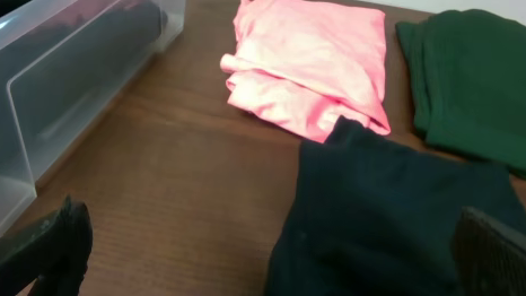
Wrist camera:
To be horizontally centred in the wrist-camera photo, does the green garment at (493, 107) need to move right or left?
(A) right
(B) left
B
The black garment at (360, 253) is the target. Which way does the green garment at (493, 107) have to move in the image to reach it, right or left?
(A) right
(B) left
B
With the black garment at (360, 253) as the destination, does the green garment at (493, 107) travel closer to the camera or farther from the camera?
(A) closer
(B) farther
A
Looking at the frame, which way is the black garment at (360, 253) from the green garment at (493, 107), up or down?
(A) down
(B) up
A
